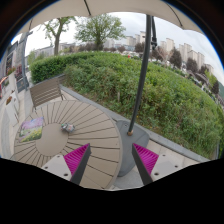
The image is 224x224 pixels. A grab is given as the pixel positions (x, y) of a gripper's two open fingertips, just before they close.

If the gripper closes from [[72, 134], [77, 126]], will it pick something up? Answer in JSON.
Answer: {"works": false, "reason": "slips"}

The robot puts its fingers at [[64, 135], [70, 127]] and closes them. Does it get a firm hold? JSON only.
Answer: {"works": false, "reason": "finger_hits_object"}

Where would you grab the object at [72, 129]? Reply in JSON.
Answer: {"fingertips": [[65, 134], [72, 123]]}

